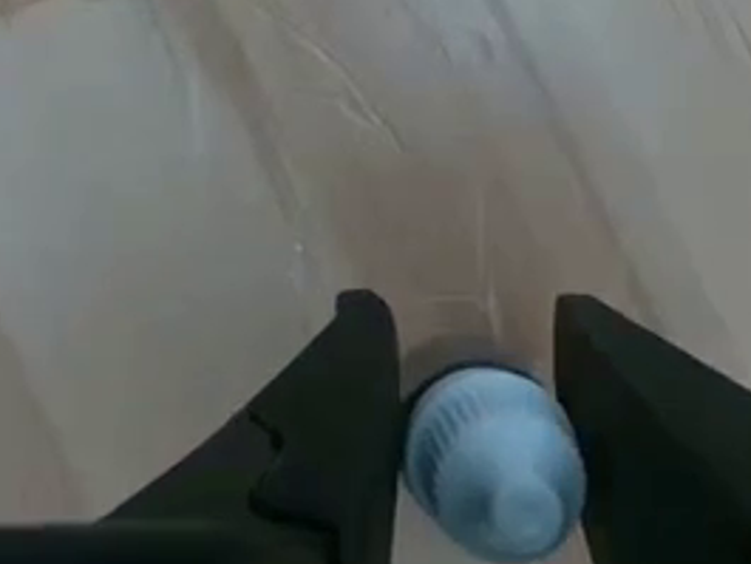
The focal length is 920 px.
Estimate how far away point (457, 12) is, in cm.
12.8
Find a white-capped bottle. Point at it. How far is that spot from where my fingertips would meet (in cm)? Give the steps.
Where the fingertips would meet: at (477, 327), depth ~ 10.9 cm
White-capped bottle: at (491, 463), depth ~ 7.9 cm
Forward = object depth - fingertip depth = 7.9 - 10.9 = -3.0 cm
Right of the fingertips ~ -0.2 cm
Down from the fingertips ~ 0.7 cm
Straight-line distance = sqrt(forward**2 + right**2 + down**2) = sqrt((-3.0)**2 + (-0.2)**2 + 0.7**2) = 3.1 cm
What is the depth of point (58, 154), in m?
0.122
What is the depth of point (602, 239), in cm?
12.8
